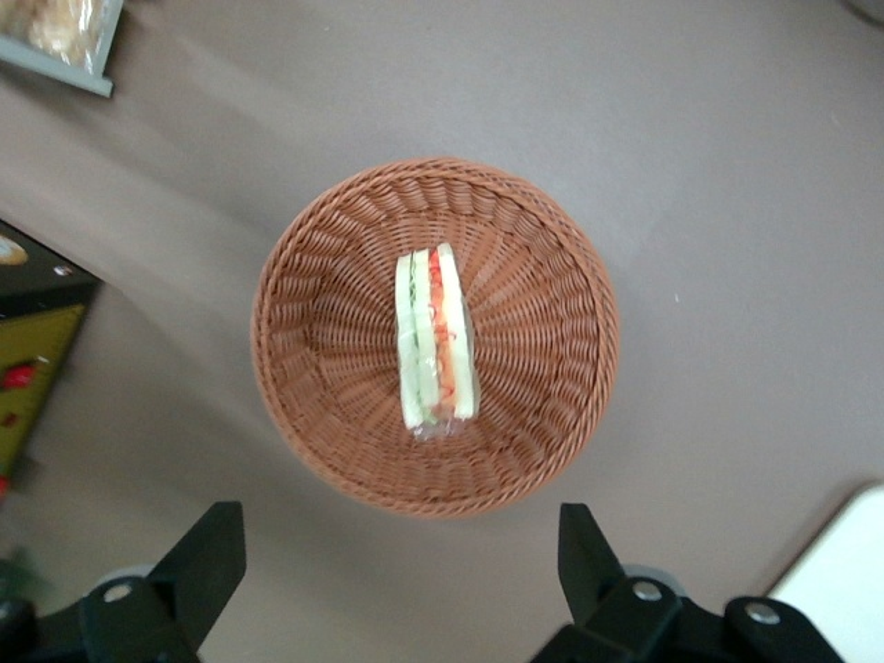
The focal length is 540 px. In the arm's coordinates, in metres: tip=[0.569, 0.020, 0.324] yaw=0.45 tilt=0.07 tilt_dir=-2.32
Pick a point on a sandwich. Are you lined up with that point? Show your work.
Sandwich: at (437, 336)
Going straight down, the gripper lands at: (445, 356)
Gap right in the image ≈ -0.006 m
Gap up in the image ≈ 0.013 m
Image right, in the arm's axes = (cos(yaw), sin(yaw)) = (cos(0.45), sin(0.45)) = (0.900, 0.435)
Image up, in the arm's axes = (-sin(yaw), cos(yaw)) = (-0.435, 0.900)
Move = gap right * image right + gap up * image up = -0.006 * (0.900, 0.435) + 0.013 * (-0.435, 0.900) = (-0.011, 0.009) m
Target = tip + move = (0.569, 0.020) + (-0.011, 0.009) = (0.558, 0.029) m
Length of the move = sqrt((-0.011)^2 + 0.009^2) = 0.014 m
Lined up (within 0.02 m)? 0.014 < 0.02, so yes
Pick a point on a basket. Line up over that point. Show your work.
Basket: at (553, 220)
Going straight down, the gripper lands at: (445, 356)
Gap right in the image ≈ 0.078 m
Gap up in the image ≈ 0.092 m
Image right, in the arm's axes = (cos(yaw), sin(yaw)) = (cos(0.45), sin(0.45)) = (0.900, 0.435)
Image up, in the arm's axes = (-sin(yaw), cos(yaw)) = (-0.435, 0.900)
Move = gap right * image right + gap up * image up = 0.078 * (0.900, 0.435) + 0.092 * (-0.435, 0.900) = (0.030, 0.117) m
Target = tip + move = (0.569, 0.020) + (0.030, 0.117) = (0.599, 0.137) m
Length of the move = sqrt(0.030^2 + 0.117^2) = 0.121 m
Lined up before moving (within 0.02 m)? 0.121 >= 0.02, so no
